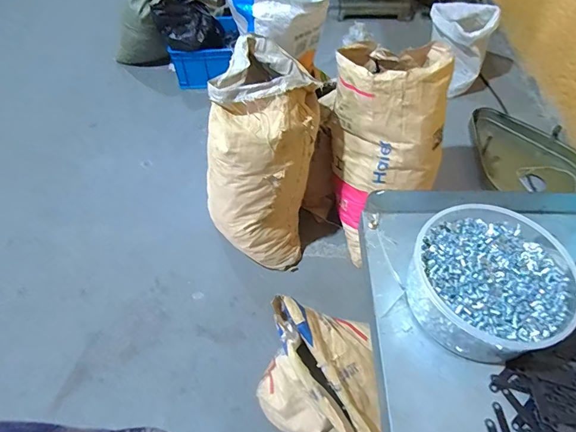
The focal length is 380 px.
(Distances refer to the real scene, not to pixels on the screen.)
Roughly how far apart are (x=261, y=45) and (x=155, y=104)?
898 millimetres

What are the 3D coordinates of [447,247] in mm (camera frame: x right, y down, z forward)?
(163, 33, 390)

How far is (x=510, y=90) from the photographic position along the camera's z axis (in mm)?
1919

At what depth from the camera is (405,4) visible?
7.664 feet

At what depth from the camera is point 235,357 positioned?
3.840ft

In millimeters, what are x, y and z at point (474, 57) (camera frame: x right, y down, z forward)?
(853, -725, 1738)

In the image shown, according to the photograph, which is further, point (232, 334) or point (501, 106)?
point (501, 106)

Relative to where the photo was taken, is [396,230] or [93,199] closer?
[396,230]

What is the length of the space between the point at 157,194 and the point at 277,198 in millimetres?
751

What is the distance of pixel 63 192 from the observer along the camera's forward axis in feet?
5.66

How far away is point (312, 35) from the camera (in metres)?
1.28

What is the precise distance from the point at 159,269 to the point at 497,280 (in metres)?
1.19

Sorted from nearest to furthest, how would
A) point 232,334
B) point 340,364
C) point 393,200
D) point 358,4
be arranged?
1. point 393,200
2. point 340,364
3. point 232,334
4. point 358,4

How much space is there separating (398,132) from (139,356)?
1.02 metres

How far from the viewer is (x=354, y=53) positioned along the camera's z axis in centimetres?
123.7

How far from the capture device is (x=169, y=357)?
1.18m

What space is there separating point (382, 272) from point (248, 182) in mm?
717

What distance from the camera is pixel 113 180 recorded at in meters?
1.74

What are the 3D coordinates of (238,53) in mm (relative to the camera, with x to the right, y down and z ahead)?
(-140, -463, 1090)

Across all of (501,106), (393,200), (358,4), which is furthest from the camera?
(358,4)

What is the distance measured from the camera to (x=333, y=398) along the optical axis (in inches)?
35.51

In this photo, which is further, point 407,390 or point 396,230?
point 396,230

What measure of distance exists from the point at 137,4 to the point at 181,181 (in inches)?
34.50
